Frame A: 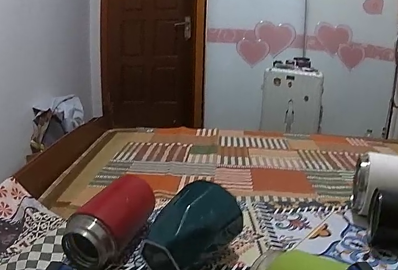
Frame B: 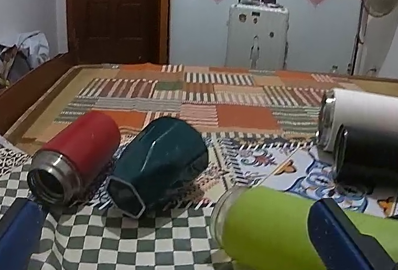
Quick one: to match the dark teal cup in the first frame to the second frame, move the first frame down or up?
Up
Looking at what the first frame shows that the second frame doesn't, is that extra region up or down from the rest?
Up
